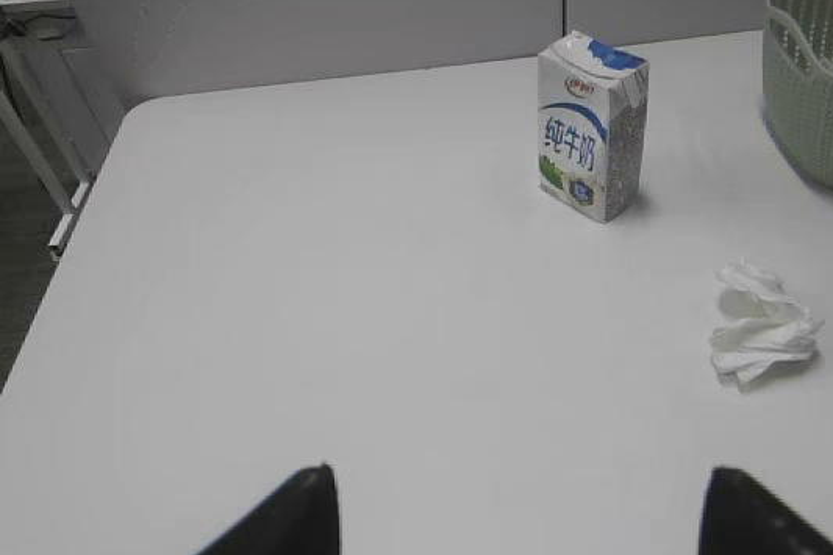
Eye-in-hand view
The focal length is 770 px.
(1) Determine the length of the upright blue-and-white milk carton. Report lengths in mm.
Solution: Somewhere around 109 mm.
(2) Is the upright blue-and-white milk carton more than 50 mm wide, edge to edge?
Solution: yes
